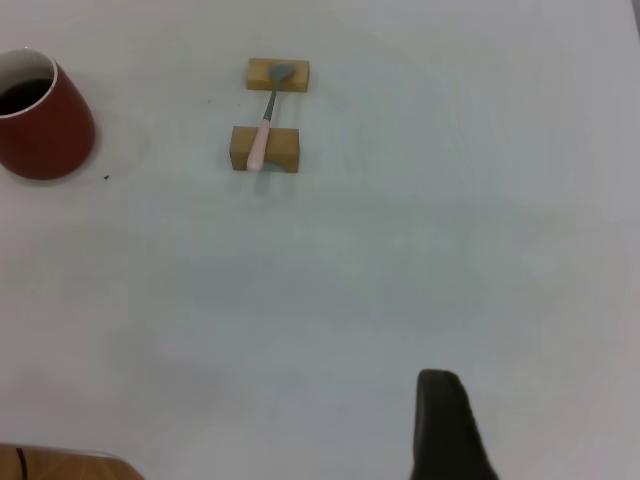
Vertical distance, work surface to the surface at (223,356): 0.0 inches.
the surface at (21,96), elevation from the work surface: 2.0 inches.
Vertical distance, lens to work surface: 18.3 inches.
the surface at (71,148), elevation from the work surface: 1.1 inches.
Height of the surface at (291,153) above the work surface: 1.2 inches.
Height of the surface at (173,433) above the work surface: 0.0 inches.
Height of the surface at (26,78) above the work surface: 2.4 inches.
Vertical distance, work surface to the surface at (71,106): 2.4 inches.
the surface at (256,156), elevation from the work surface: 1.4 inches.
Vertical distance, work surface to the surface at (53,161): 1.1 inches.
